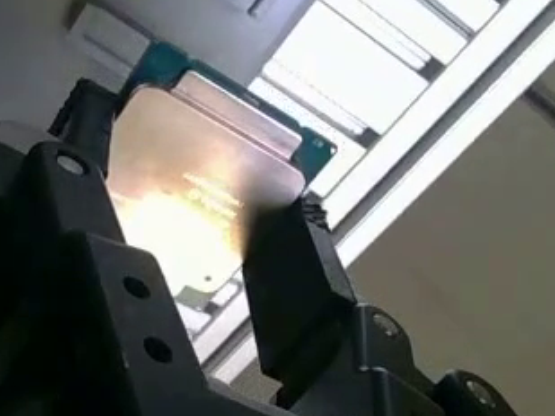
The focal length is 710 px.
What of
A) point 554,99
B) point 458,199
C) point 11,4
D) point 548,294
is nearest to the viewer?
point 11,4

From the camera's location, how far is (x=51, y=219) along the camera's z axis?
9.1cm

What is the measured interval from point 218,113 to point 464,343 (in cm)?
151.6

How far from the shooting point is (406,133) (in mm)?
329

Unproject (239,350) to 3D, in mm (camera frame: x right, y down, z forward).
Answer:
(-21, 77, 384)

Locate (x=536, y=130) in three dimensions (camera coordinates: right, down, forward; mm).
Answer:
(444, -136, 1308)

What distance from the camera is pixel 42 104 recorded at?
288 millimetres

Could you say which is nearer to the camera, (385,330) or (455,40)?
(385,330)

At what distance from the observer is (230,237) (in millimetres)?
147

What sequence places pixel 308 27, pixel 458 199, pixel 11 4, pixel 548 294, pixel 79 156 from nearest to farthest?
pixel 79 156
pixel 11 4
pixel 308 27
pixel 458 199
pixel 548 294

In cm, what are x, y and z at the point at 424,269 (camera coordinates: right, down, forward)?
(28.2, 12.1, 144.6)

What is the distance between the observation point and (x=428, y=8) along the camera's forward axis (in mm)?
299

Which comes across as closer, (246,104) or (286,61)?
(246,104)

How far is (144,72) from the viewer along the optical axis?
0.430 ft

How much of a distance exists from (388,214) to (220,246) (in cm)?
20.9

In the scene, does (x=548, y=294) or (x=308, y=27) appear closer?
(x=308, y=27)

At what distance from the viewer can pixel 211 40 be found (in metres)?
0.28

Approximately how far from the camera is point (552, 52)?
1.035 ft

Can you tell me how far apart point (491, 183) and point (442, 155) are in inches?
41.97

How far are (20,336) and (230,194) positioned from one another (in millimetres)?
64

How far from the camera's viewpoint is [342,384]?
4.18 inches

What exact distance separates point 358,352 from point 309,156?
48 mm

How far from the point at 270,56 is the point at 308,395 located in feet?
0.66
